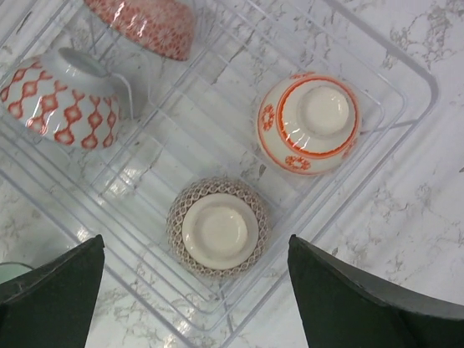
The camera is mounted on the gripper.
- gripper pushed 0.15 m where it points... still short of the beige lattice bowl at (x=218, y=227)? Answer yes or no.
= no
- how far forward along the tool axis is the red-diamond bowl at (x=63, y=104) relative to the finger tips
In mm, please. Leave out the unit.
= 166
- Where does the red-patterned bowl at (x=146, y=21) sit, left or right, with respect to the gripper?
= left
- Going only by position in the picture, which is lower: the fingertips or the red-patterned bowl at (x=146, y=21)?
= the fingertips
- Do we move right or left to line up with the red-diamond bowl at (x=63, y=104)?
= left
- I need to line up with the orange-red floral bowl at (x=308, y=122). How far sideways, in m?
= right: 0.106
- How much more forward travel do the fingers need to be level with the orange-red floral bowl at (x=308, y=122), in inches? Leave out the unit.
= 6.8
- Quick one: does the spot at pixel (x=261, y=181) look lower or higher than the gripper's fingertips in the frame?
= higher
